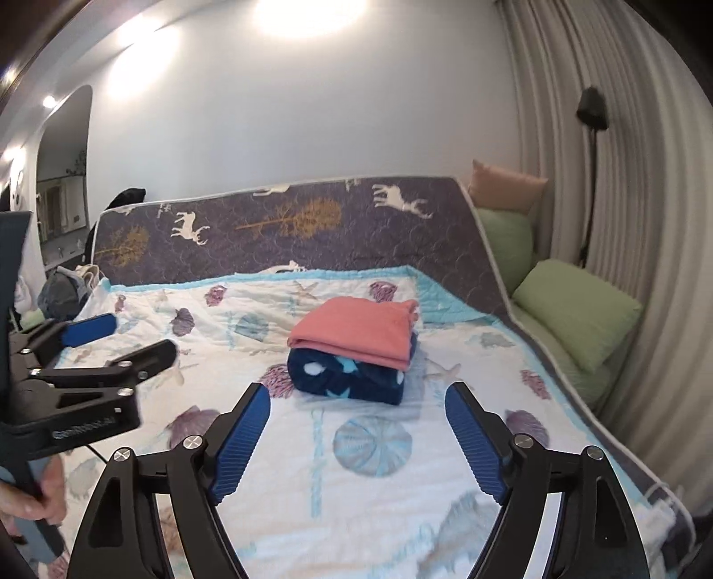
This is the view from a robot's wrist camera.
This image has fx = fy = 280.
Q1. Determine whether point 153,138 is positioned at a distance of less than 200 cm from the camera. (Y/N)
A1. Y

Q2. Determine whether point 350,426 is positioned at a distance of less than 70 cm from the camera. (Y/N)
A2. Y

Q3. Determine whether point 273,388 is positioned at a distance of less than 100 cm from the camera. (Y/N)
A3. Y

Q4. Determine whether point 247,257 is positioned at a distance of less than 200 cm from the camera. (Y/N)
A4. Y

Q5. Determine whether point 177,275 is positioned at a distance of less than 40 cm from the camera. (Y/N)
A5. N

